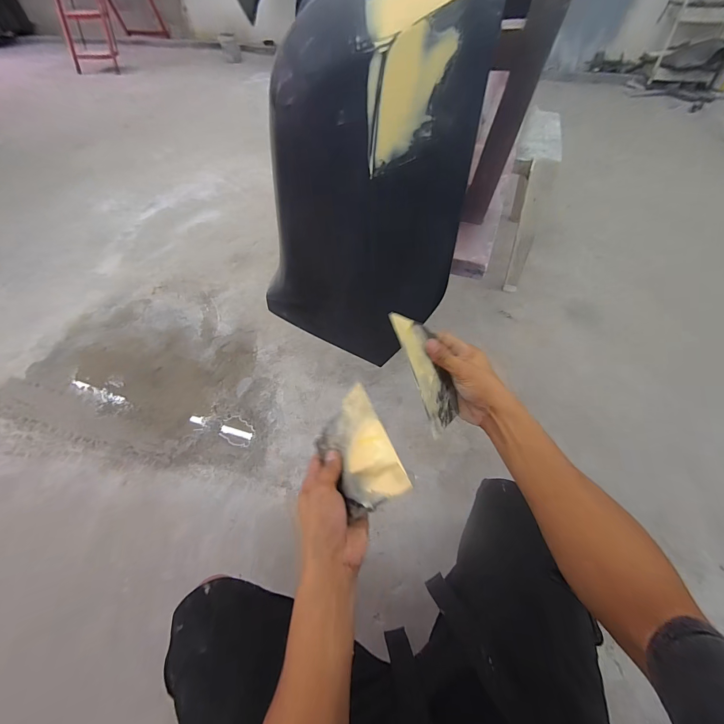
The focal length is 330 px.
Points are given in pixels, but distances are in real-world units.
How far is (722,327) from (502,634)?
1425mm

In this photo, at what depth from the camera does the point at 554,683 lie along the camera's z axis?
1.295ft

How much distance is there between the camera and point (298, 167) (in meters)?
0.537

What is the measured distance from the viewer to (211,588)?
527 millimetres

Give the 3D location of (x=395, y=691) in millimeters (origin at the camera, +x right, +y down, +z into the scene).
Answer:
(42, 414, 419)

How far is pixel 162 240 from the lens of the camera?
1548 mm

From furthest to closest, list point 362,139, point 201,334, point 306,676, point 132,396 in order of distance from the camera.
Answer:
point 201,334 → point 132,396 → point 362,139 → point 306,676

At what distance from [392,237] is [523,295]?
2.995 ft

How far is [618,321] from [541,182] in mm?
818

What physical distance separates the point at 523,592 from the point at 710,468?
0.837m

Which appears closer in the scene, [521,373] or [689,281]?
[521,373]

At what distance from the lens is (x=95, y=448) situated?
36.99 inches

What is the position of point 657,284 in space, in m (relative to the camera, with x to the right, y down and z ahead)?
(1.235, -0.322, 1.395)

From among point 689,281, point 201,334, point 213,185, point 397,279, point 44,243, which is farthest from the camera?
point 213,185

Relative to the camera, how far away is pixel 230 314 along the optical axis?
122.9cm

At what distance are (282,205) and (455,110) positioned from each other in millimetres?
330

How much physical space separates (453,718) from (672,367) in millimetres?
1505

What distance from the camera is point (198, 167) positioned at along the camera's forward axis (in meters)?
1.860

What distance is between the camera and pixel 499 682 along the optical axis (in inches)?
15.66

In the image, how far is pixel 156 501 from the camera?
0.851 metres

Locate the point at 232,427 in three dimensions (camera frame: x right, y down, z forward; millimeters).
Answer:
(-376, 190, 972)

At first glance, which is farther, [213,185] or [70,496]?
[213,185]

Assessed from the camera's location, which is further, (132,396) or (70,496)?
(132,396)
